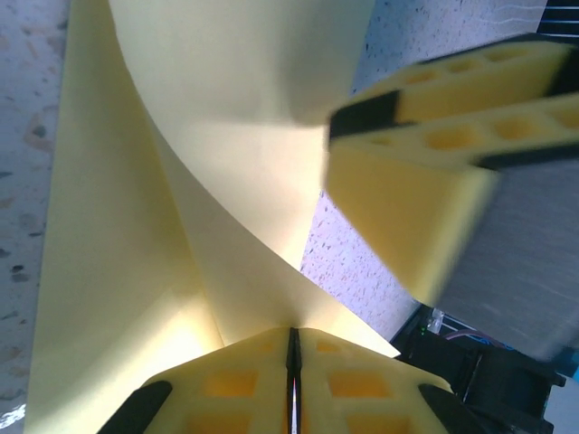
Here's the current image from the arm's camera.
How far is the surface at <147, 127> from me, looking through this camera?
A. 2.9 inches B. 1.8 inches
A
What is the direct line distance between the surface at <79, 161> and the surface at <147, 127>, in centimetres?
1.5 centimetres
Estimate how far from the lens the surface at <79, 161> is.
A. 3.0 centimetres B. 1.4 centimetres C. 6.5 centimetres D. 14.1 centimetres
C
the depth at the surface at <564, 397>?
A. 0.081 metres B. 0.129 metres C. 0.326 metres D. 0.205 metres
C
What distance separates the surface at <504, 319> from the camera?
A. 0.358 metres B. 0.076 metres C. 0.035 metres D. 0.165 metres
B
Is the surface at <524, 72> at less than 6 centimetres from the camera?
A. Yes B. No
B
